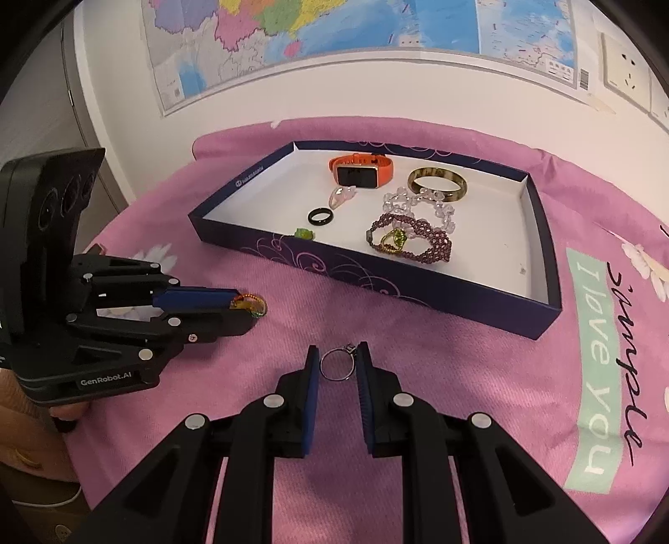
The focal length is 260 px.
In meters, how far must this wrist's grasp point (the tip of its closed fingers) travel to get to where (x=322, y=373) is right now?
0.011

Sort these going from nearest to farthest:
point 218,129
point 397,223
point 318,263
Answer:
point 318,263
point 397,223
point 218,129

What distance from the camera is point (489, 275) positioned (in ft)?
0.510

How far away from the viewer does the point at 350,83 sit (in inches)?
11.36

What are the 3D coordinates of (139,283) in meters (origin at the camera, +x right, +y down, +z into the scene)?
(-0.124, -0.004, 0.127)

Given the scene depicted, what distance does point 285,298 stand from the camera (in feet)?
0.550

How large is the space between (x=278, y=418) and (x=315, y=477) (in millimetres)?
51

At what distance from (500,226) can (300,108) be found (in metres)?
0.368

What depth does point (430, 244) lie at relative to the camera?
0.591ft

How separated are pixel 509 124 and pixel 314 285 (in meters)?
0.324

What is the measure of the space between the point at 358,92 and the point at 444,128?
5.45 inches

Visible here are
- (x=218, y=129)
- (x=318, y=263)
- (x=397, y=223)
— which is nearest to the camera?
(x=318, y=263)

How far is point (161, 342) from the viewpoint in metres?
0.102

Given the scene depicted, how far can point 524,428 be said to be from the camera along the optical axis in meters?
0.089

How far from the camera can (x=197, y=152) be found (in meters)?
0.487

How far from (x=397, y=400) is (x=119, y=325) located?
12.6 cm

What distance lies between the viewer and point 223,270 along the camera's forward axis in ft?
0.641

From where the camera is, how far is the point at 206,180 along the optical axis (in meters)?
0.350

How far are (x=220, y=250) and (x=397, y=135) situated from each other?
275 mm

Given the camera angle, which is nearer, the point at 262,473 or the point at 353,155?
the point at 262,473

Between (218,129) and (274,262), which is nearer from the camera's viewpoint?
(274,262)

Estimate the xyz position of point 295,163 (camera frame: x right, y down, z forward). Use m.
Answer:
(-0.054, -0.169, 0.310)

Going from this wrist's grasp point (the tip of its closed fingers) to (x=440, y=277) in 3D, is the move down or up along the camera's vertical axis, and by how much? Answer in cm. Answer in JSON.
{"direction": "up", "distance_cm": 4.3}

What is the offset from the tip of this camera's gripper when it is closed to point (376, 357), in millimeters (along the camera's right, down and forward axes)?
(20, -1, 3)

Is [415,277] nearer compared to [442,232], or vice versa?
[415,277]

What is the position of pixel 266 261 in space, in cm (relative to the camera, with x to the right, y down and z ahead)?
(-5.4, -2.2, 19.5)

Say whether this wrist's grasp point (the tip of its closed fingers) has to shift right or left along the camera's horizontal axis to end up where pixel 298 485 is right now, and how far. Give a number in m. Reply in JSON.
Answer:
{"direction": "left", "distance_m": 0.018}
